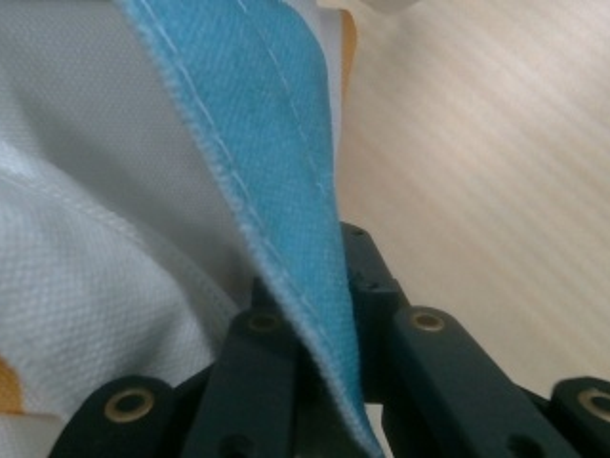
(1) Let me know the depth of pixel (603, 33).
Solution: 20.5 cm
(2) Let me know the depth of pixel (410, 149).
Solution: 15.1 cm
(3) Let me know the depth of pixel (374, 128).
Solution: 15.2 cm
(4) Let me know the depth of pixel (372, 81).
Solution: 16.1 cm
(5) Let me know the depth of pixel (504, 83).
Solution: 17.5 cm
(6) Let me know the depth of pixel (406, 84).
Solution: 16.4 cm
